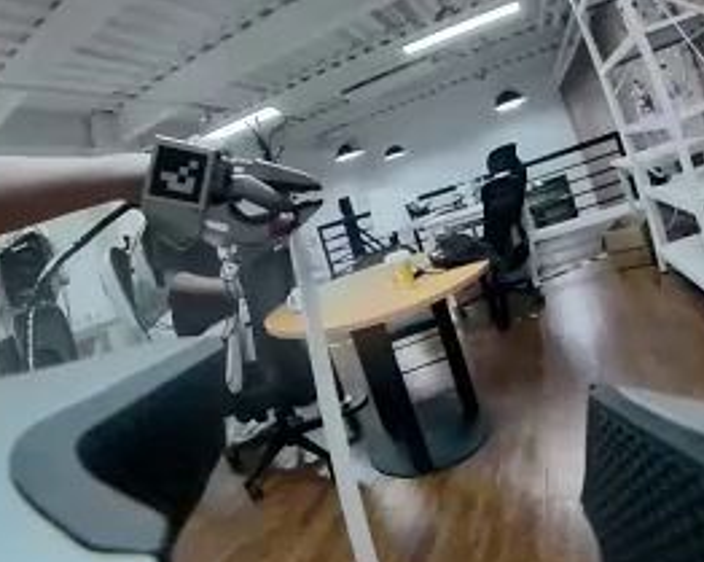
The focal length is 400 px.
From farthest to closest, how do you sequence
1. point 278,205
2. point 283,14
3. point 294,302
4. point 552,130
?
point 552,130, point 283,14, point 294,302, point 278,205

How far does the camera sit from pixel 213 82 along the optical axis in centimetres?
344.4

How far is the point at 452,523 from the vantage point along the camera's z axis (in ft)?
4.208

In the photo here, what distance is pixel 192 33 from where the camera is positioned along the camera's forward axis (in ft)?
9.786

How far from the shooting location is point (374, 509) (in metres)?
1.481

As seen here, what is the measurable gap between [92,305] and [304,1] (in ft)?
11.852

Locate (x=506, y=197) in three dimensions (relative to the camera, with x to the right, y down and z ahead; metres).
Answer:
(1.002, -0.509, 2.478)

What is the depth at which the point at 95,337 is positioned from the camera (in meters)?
3.916

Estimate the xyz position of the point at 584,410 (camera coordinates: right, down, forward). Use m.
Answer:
(0.900, 0.560, 1.517)

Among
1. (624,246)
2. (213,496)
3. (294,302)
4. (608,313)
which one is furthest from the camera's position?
(624,246)

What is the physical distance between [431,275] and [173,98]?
3.530m

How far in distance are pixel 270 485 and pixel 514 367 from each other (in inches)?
51.23

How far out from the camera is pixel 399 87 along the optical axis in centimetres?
439.8

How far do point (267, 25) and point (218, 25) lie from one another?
0.431 m

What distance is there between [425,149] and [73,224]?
4004 millimetres

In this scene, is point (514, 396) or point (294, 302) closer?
point (294, 302)

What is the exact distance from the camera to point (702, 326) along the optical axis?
5.124 ft

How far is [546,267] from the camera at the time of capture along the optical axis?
137.29 inches

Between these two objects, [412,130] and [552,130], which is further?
[412,130]

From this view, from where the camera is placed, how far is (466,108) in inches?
167.41

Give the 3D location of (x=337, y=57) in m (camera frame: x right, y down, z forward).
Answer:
(-0.226, -2.646, 4.371)

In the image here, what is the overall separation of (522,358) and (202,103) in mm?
4301

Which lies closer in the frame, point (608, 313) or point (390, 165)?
point (608, 313)
